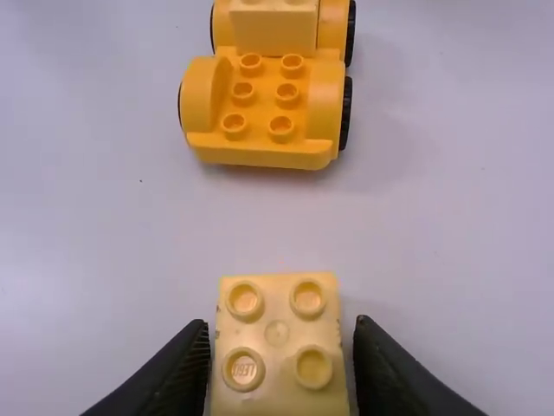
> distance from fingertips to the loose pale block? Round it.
Something like 1 cm.
